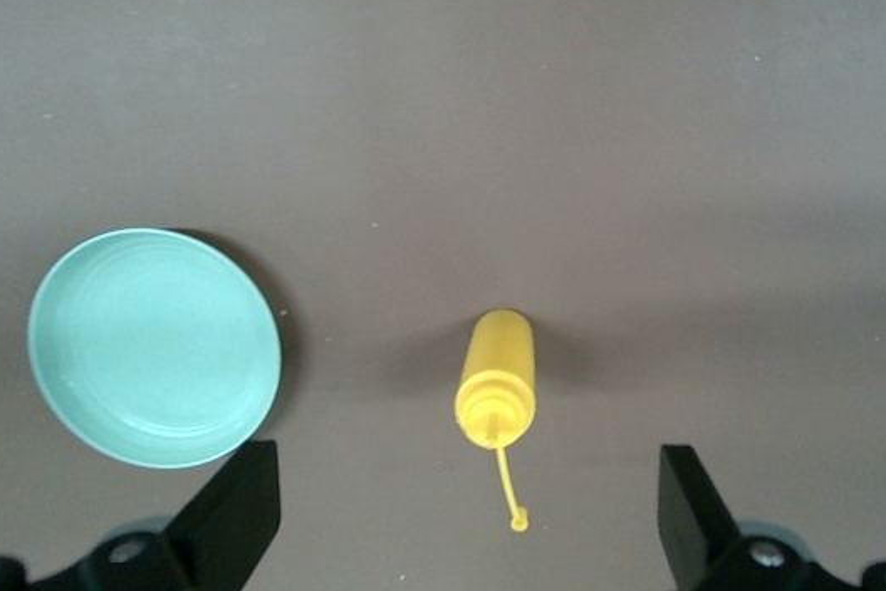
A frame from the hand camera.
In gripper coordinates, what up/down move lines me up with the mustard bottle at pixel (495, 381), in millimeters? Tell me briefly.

The gripper should go 60mm down.

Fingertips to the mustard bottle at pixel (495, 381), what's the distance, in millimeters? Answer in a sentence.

The distance from the fingertips to the mustard bottle at pixel (495, 381) is 224mm.

